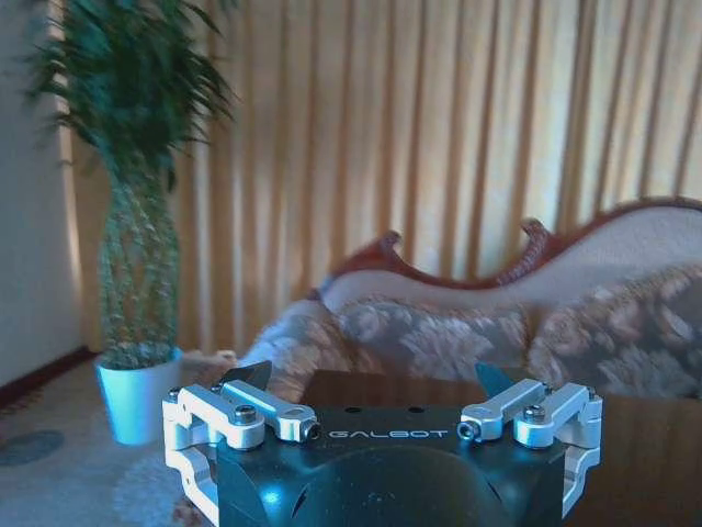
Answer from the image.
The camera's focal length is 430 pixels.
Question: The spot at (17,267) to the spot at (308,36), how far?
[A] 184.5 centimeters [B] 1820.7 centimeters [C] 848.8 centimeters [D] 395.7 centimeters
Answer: [A]

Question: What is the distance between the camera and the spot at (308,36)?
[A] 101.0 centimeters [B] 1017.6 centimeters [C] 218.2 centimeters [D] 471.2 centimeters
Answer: [C]

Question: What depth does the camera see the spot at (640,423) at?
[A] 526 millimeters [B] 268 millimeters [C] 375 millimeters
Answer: [A]

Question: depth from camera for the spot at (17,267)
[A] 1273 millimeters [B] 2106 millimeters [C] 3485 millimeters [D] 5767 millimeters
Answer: [B]

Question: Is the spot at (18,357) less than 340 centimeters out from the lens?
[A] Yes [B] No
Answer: [A]

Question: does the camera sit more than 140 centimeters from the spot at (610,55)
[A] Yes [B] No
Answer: [A]

